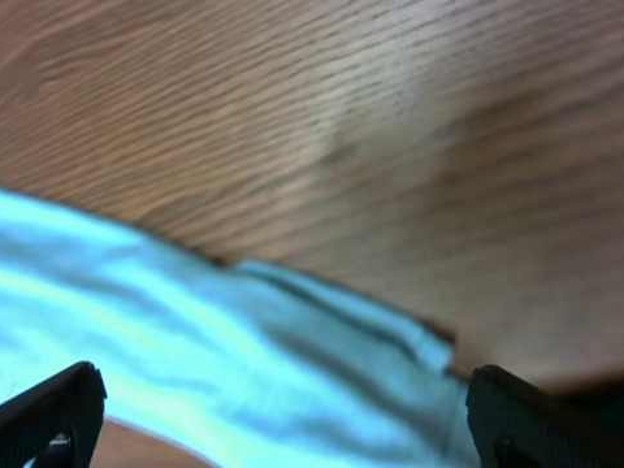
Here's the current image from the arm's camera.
the point at (222, 347) camera depth: 21 centimetres
viewer distance to the point at (484, 221): 18 centimetres
the point at (393, 143) depth from viewpoint: 18 centimetres
deeper of the point at (343, 95) and the point at (129, 310): the point at (129, 310)
the point at (243, 209) distance from lens: 21 centimetres
the point at (343, 224) / the point at (129, 310) distance: 13 centimetres
